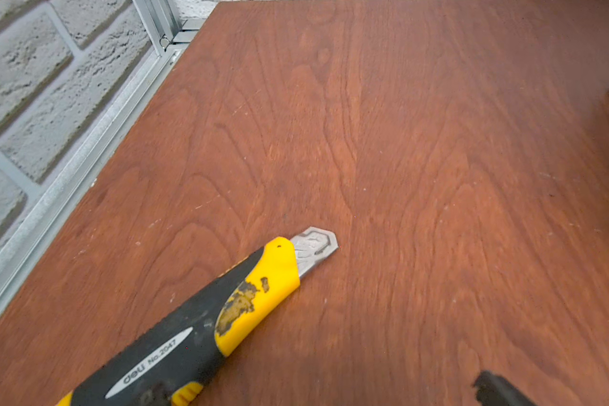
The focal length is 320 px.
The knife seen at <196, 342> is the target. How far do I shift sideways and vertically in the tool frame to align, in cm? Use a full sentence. The in-plane displacement from the gripper axis to the knife seen at <196, 342> amounts to 5.7 centimetres left and 2.4 centimetres down.
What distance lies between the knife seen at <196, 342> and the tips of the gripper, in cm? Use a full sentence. From the fingertips, the distance to the knife seen at <196, 342> comes to 7.3 centimetres.
